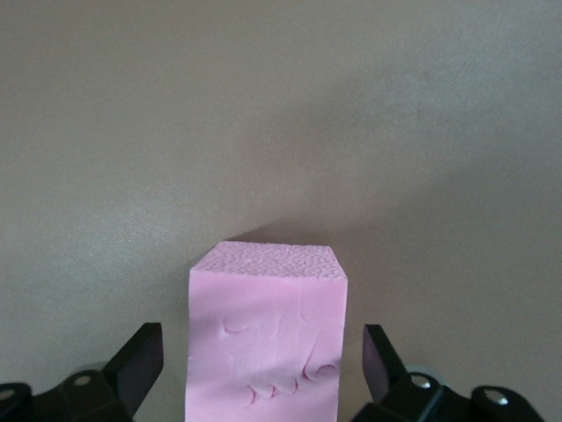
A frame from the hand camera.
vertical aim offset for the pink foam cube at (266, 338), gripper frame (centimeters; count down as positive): -1.8
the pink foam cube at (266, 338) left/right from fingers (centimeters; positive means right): +0.4
